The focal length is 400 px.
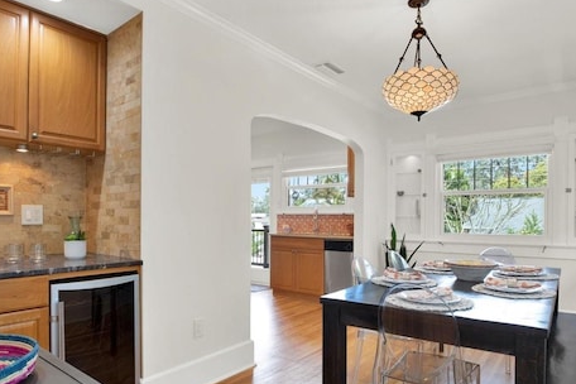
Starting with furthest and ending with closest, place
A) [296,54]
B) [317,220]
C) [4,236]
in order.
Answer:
[317,220]
[296,54]
[4,236]

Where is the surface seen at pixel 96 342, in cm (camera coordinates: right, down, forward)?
(-105, 83, 215)

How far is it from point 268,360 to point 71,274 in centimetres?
174

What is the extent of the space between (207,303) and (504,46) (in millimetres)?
3126

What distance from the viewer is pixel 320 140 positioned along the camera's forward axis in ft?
20.3

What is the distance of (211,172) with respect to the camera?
9.33 feet

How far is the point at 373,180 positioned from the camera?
201 inches

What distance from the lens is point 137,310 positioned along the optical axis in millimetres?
2339

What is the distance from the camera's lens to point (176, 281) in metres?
2.56

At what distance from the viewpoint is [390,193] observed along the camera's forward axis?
5386 millimetres

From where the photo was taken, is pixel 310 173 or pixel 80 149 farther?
pixel 310 173

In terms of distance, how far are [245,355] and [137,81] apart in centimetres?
207

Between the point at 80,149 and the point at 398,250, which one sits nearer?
the point at 80,149

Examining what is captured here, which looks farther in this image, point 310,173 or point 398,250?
point 310,173

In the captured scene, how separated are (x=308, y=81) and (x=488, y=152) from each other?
2361 millimetres

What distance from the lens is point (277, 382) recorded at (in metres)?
2.76

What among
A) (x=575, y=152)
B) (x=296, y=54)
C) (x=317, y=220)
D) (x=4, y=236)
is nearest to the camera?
(x=4, y=236)

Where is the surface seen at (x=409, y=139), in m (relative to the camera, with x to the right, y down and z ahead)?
(1.55, -0.66, 5.30)

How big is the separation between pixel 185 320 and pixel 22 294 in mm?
1004

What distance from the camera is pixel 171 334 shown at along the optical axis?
2.51 metres

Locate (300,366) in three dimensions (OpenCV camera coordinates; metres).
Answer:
(0.09, 1.34, 3.05)

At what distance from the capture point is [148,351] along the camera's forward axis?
236 centimetres

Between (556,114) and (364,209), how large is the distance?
2223 mm
